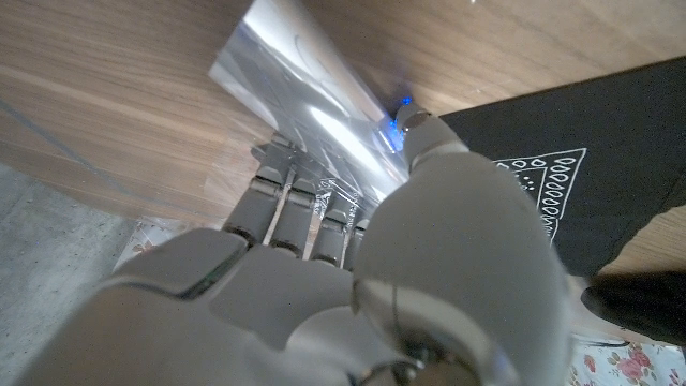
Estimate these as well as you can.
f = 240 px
the point at (63,46) observed depth (centimeters)	10.3
